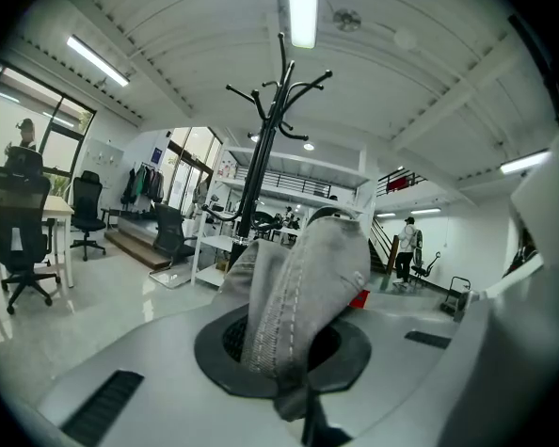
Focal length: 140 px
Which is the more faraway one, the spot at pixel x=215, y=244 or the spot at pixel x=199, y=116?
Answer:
the spot at pixel x=199, y=116
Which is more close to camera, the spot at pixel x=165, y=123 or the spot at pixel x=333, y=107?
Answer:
the spot at pixel x=333, y=107
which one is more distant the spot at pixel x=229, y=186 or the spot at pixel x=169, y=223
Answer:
the spot at pixel x=229, y=186
